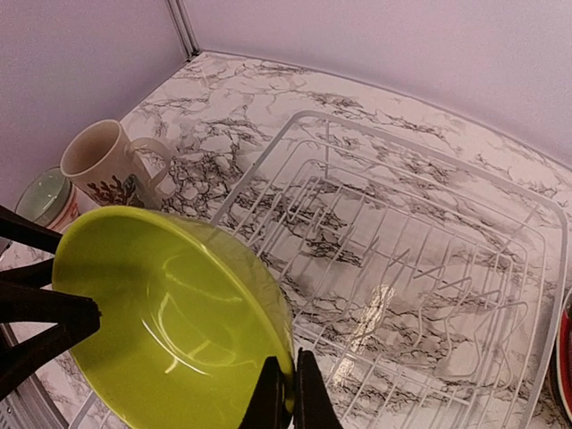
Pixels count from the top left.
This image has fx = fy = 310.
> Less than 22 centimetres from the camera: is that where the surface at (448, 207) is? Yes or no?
no
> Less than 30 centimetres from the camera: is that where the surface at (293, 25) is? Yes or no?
no
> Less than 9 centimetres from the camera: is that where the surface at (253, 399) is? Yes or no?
yes
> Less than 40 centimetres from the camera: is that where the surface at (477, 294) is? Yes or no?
yes
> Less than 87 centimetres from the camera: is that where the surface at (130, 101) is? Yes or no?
yes
